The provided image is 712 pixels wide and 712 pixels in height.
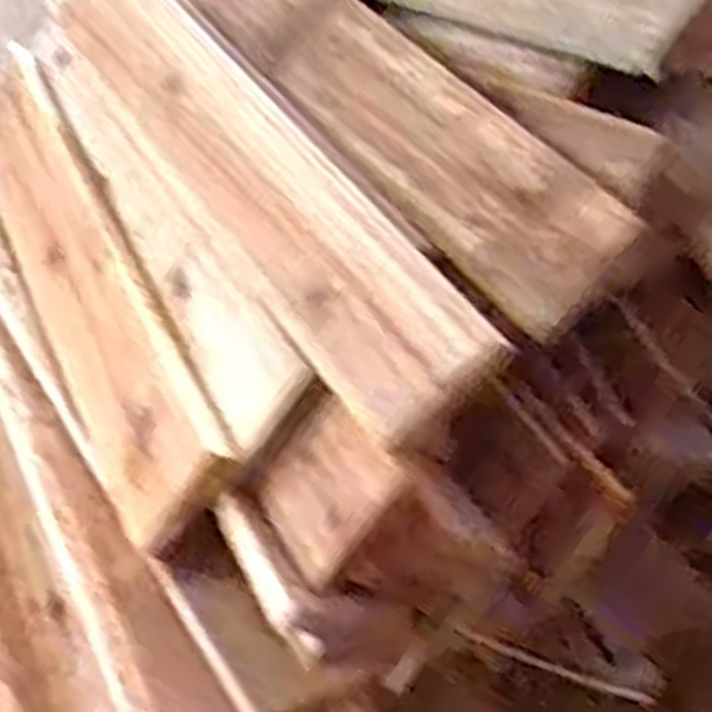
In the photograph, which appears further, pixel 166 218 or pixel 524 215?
pixel 166 218

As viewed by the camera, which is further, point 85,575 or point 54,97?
point 54,97

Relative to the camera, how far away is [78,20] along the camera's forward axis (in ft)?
2.812

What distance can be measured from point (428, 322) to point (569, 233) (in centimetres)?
9.2

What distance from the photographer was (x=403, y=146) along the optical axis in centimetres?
67.0

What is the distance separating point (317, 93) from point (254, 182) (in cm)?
8.6

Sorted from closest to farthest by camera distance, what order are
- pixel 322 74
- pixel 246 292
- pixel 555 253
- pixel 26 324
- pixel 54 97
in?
pixel 555 253 < pixel 246 292 < pixel 322 74 < pixel 26 324 < pixel 54 97

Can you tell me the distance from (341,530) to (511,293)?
0.514 feet

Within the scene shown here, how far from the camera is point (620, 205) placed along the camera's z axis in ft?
1.884

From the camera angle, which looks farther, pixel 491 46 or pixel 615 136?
pixel 491 46

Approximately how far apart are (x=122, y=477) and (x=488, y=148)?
294 millimetres

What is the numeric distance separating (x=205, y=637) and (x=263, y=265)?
8.50 inches

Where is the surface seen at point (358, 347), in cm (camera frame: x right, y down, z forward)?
(0.2, -0.5, 59.4)

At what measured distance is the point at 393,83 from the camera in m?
0.694

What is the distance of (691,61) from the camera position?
0.633m

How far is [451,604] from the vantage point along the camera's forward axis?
2.137ft

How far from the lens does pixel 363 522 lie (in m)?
0.590

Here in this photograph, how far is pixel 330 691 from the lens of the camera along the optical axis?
64.3 centimetres

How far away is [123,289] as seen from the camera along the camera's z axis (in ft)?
2.382

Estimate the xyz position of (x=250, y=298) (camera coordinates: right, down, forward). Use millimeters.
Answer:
(-61, -34, 655)

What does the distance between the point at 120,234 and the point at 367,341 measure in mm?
256

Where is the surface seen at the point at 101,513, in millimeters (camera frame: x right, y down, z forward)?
(-160, 99, 711)

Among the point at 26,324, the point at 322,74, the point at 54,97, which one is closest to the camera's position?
the point at 322,74
